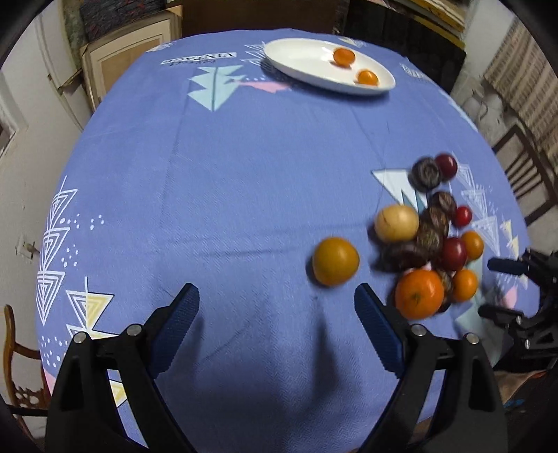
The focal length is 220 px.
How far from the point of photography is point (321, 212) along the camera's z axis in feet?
0.64

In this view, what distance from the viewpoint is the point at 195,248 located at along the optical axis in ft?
0.56

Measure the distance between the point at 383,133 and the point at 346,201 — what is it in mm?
146

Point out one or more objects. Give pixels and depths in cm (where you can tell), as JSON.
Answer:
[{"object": "cabinet", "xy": [129, 52]}, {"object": "white oval plate", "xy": [303, 63], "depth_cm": 32.2}, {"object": "yellow-orange fruit", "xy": [336, 261], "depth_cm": 14.4}, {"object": "blue patterned tablecloth", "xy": [227, 174], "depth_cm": 20.3}, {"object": "wooden chair", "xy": [523, 174]}]

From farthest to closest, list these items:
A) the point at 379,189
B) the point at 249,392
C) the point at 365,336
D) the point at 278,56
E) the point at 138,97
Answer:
the point at 278,56
the point at 138,97
the point at 379,189
the point at 365,336
the point at 249,392

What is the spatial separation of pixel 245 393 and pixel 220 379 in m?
0.02

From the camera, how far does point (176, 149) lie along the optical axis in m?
0.21

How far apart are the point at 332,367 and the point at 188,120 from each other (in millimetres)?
310

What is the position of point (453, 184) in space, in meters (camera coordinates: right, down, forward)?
(0.266, -0.068, 0.235)

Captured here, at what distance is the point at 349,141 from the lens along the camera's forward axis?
238 millimetres

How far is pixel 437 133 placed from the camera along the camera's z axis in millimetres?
282

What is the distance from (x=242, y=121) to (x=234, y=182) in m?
0.10

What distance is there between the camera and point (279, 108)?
0.25m

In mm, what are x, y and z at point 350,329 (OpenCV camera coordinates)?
(60, 81, 153)

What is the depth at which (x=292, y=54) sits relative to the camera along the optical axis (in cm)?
33.3

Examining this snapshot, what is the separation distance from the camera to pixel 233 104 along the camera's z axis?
0.25 m

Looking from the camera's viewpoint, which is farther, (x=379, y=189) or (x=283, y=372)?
(x=379, y=189)

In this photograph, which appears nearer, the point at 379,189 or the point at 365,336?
the point at 365,336
